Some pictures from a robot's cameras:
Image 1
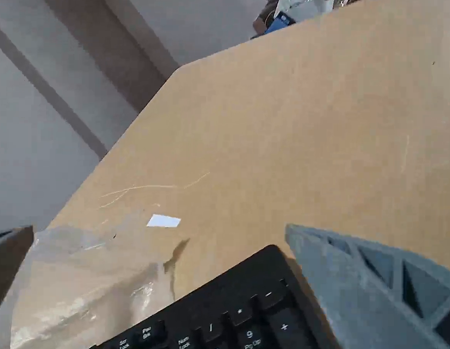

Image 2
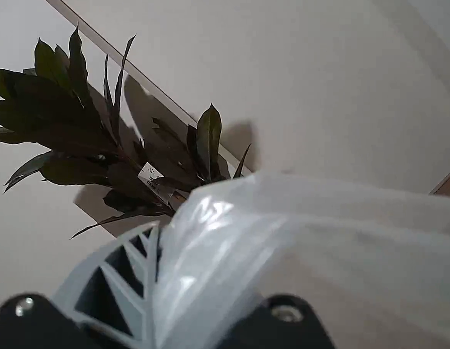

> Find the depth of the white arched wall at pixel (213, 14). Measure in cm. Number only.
131.4
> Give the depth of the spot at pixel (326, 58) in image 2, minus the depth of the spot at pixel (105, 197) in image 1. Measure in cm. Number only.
94.4
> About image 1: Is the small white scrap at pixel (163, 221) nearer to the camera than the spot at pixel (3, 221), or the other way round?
small white scrap at pixel (163, 221)
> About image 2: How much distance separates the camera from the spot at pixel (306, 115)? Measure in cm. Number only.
148.2
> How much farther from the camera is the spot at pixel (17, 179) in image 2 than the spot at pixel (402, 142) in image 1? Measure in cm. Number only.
74.8
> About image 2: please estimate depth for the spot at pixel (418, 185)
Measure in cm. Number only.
163.7
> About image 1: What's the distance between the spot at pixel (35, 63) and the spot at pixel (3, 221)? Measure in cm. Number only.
81.7
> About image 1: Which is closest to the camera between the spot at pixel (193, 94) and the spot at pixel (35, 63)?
spot at pixel (193, 94)
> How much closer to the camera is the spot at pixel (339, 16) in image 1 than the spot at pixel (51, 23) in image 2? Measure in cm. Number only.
61.3
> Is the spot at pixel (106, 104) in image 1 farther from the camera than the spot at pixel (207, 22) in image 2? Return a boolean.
True
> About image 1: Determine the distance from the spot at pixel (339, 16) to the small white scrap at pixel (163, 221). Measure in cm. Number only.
34.8
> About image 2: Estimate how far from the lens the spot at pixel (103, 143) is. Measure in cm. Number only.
105.0
